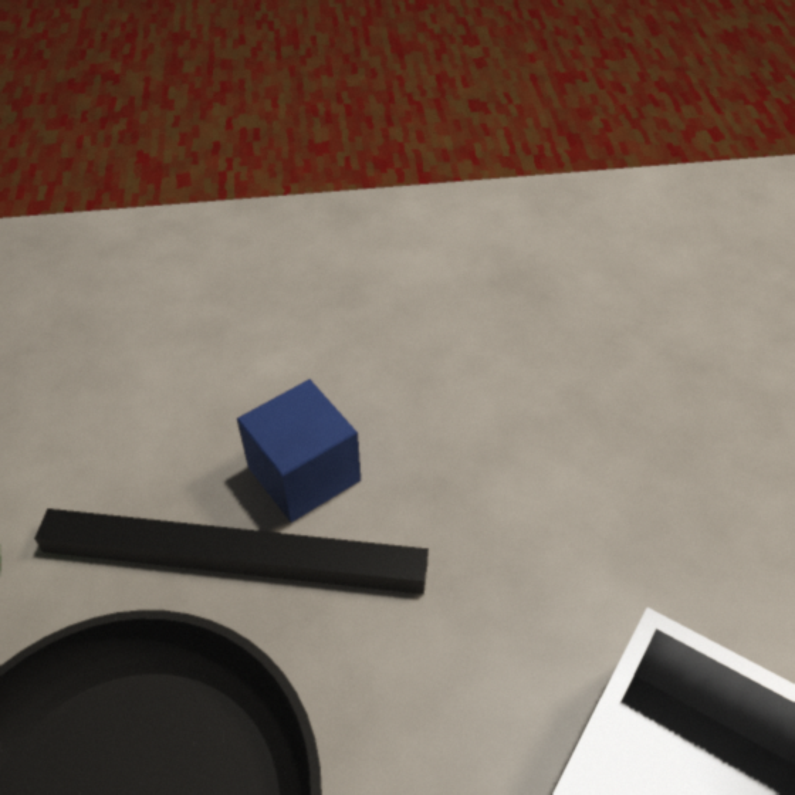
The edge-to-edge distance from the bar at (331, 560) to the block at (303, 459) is 12 mm.
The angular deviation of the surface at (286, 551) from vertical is 90 degrees.
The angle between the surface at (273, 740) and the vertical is 52 degrees.
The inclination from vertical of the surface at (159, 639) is 30 degrees.
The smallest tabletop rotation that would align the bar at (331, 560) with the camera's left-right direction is 7 degrees.
